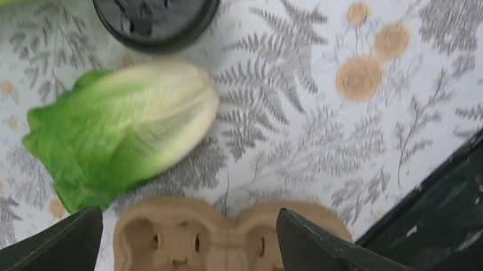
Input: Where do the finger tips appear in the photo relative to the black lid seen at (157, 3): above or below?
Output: The finger tips appear below the black lid seen at (157, 3) in the photo.
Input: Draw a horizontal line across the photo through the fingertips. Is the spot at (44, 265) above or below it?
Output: The spot at (44, 265) appears below the fingertips in the photo.
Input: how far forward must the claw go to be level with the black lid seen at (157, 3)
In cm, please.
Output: Close to 14 cm.
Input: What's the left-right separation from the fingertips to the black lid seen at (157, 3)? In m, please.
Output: 0.02 m left or so.
